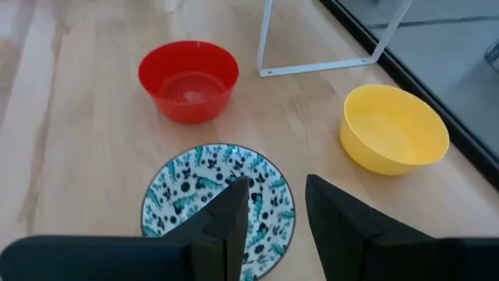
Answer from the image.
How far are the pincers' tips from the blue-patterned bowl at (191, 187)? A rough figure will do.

Approx. 0.15 m.

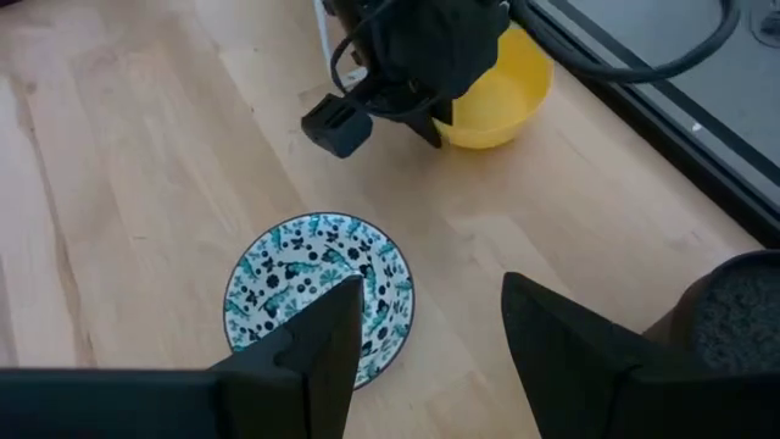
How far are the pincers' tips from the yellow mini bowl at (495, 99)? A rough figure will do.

Approx. 0.31 m.

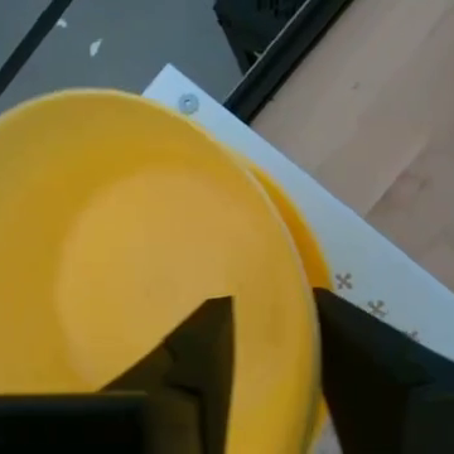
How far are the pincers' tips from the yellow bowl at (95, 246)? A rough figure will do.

Approx. 0.07 m.

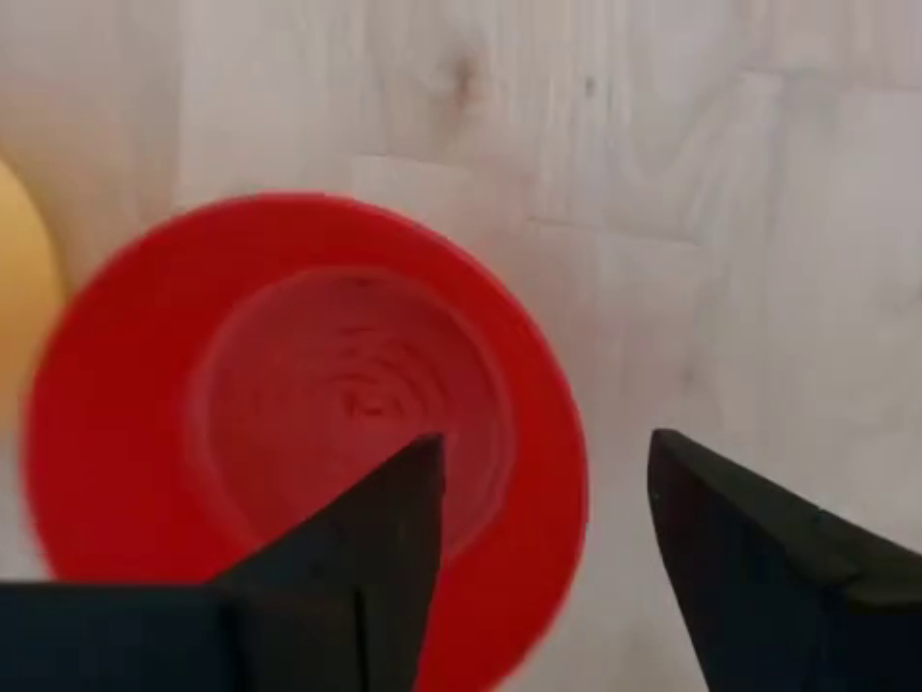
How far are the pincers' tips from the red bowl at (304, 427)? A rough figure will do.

Approx. 0.09 m.

